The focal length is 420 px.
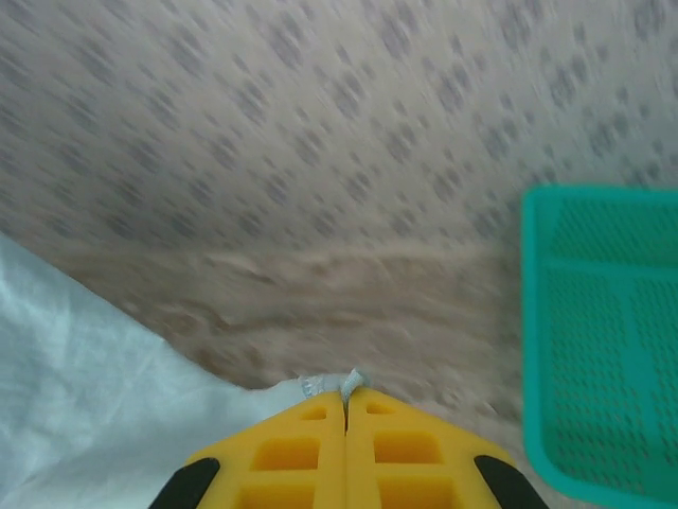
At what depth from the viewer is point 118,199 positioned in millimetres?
633

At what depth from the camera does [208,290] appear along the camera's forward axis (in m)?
0.599

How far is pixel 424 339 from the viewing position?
0.497 m

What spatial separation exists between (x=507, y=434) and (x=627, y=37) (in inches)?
15.79

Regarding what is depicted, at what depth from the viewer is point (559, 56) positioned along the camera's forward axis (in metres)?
0.409

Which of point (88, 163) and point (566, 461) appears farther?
point (88, 163)

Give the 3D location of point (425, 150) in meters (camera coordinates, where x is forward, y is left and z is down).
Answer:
(0.505, -0.104, -0.128)

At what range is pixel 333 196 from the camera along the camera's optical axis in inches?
22.66

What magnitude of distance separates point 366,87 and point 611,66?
248 millimetres

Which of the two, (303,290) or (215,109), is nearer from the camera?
(215,109)

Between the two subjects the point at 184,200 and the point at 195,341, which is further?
the point at 184,200

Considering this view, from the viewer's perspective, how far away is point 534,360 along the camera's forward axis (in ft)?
1.149

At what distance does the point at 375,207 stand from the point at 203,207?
25.8 cm

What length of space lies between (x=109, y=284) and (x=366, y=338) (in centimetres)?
41.0

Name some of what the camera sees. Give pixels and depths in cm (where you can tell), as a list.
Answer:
- t-shirt (95, 403)
- basket (604, 339): 46.4 cm

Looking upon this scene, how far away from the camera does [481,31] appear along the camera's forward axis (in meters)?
0.402

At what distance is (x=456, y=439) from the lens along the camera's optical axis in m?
0.068

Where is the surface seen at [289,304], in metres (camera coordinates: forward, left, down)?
(0.561, 0.069, 0.067)
